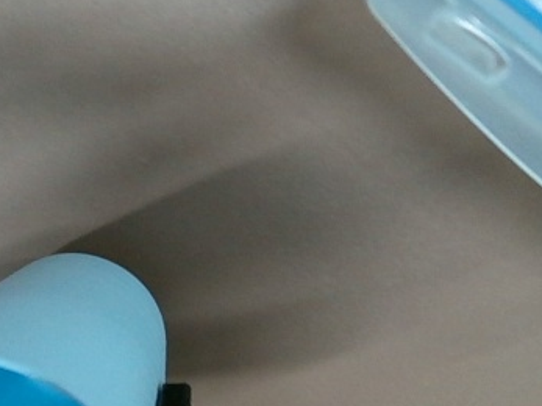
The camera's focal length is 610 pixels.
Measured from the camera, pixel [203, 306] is 21 cm away.
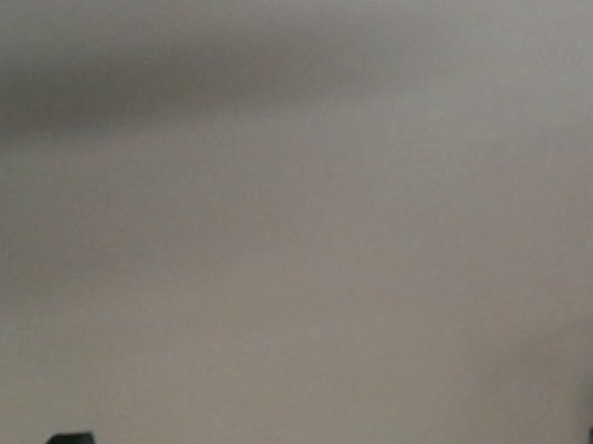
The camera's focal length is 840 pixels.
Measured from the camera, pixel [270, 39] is 40 cm away.
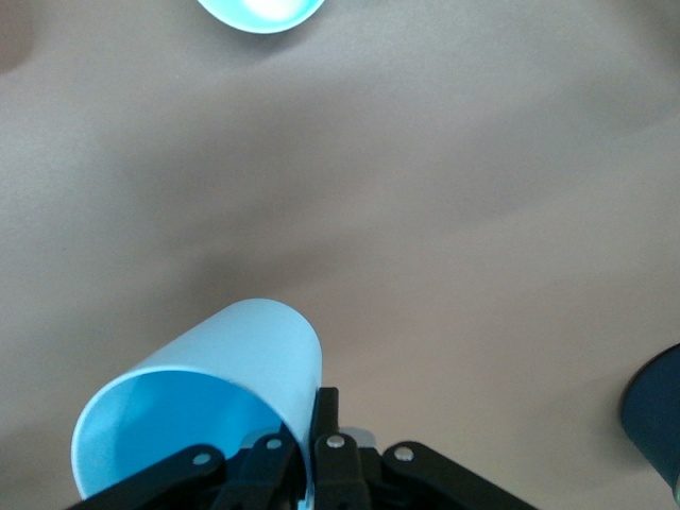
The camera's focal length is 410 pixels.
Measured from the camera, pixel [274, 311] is 19 cm away.
